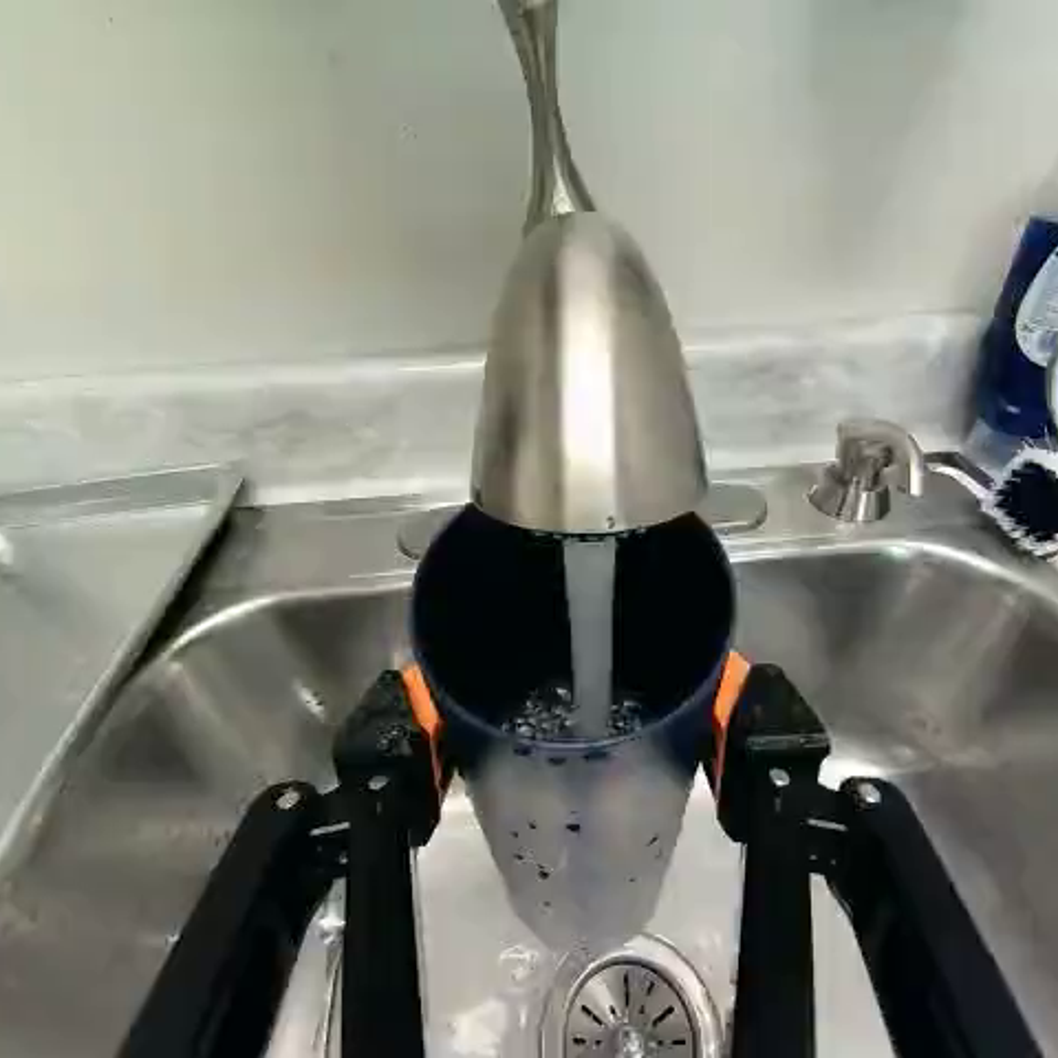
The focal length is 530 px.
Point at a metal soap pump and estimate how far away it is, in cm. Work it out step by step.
Location: (865, 474)
Opposite edges: (851, 524), (895, 426)
Apparent size = √((895 - 851)² + (524 - 426)²) = 107 px
Physical size ≈ 7.3 cm
Distance from the camera = focal length × physical size / apparent size = 530 × 7.3 / 107 = 36.2 cm
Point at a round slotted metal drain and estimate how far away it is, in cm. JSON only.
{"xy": [633, 1012], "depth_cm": 34.4}
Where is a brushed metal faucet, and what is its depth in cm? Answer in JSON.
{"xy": [585, 408], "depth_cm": 10.4}
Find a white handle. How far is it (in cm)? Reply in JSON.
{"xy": [1054, 378], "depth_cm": 33.3}
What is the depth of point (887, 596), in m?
0.371
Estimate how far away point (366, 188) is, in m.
0.333
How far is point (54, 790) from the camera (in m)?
0.225
